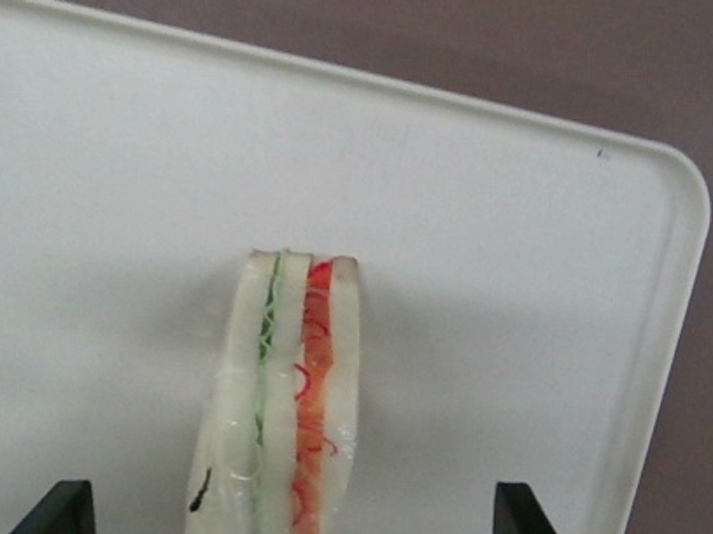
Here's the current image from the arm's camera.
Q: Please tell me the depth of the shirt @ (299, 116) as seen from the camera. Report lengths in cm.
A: not in frame
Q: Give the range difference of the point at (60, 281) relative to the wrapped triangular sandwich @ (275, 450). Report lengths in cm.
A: 4.6
